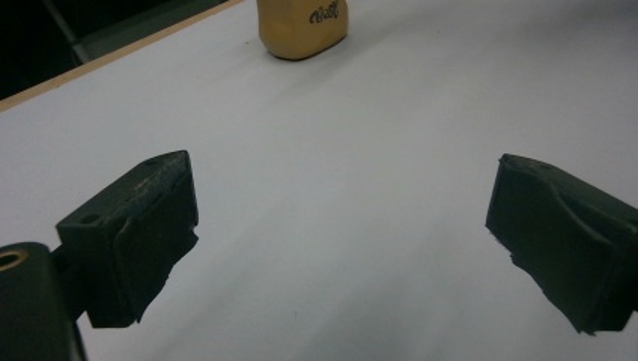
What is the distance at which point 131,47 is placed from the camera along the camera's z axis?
0.424 m

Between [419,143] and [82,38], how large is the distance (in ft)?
5.547

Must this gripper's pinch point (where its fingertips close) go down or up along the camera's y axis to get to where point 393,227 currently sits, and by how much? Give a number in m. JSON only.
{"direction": "down", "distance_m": 0.021}

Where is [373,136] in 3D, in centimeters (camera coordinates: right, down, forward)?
(3.5, -2.8, 20.6)

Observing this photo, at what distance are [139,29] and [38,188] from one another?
163.3 centimetres

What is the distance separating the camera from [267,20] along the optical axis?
27.9 cm

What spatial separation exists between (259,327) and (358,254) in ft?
0.171

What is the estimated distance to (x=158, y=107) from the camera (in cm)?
27.4

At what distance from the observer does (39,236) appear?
186 millimetres

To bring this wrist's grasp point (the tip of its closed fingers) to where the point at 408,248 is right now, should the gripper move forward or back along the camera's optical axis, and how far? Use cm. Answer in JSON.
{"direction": "forward", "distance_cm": 3.6}

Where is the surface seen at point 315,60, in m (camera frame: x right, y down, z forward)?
(-0.003, -0.107, 0.291)

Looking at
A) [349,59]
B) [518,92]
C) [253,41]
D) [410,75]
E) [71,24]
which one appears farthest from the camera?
[71,24]

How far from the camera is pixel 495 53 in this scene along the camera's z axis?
257 millimetres

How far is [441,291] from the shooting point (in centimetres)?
13.2

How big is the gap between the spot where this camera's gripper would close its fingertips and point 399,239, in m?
0.055

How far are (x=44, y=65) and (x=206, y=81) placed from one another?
4.833 ft

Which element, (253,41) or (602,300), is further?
(253,41)

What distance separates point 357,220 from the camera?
0.163m

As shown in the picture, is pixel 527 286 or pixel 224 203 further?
pixel 224 203

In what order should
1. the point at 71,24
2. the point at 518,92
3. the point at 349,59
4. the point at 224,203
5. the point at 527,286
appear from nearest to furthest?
the point at 527,286 → the point at 224,203 → the point at 518,92 → the point at 349,59 → the point at 71,24

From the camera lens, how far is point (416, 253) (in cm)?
14.5

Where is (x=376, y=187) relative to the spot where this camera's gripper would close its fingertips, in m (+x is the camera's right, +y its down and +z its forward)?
(0.021, 0.002, 0.065)

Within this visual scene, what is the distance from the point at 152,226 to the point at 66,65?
1704 millimetres

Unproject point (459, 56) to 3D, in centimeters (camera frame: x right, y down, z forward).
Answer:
(11.3, -10.0, 26.1)

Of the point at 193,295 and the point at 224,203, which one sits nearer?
the point at 193,295

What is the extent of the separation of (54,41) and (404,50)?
1579 mm

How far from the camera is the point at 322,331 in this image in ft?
0.417
